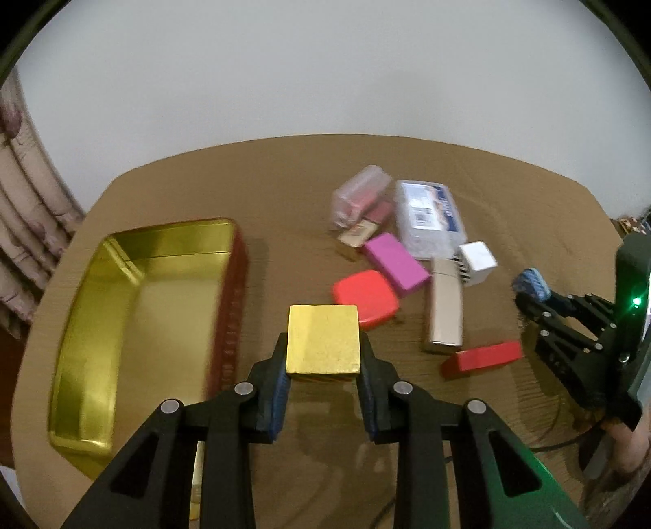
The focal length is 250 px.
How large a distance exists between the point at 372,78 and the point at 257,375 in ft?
1.463

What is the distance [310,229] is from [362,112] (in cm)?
27.1

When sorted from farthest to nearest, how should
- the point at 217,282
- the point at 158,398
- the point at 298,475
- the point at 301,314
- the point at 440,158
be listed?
1. the point at 440,158
2. the point at 217,282
3. the point at 158,398
4. the point at 298,475
5. the point at 301,314

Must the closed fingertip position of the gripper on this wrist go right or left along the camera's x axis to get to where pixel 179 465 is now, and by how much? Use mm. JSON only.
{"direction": "left", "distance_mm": 42}

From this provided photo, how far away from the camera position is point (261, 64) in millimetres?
303

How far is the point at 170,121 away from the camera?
1.206 feet

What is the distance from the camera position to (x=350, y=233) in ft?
0.794

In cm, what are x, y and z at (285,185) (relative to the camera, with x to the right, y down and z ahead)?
(-5.3, -12.0, 32.1)

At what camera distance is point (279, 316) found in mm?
216

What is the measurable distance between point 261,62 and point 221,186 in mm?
231

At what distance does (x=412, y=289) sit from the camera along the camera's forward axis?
0.696 feet

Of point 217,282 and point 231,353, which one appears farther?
point 217,282

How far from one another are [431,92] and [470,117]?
0.311ft

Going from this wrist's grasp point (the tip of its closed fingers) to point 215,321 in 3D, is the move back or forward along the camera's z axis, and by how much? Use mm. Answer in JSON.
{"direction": "forward", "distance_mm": 35}

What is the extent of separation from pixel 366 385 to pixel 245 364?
13.6 centimetres

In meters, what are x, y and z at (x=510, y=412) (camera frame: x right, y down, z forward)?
(0.160, 0.118, 0.150)

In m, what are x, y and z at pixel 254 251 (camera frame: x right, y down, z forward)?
(-0.073, -0.025, 0.258)

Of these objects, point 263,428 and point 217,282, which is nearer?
point 263,428

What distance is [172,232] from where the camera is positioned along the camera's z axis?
21.7cm

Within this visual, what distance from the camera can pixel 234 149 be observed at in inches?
15.73

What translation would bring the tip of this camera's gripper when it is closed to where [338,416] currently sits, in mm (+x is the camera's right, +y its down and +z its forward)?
(10, 70, 37)

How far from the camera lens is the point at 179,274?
0.243m

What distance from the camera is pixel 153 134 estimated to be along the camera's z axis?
1.254 ft

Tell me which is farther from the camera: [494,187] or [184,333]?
[494,187]

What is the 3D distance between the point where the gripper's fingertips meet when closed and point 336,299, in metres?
0.075

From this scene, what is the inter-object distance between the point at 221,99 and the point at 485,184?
18.68 inches

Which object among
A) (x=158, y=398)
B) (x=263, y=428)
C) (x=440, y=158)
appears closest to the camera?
(x=263, y=428)
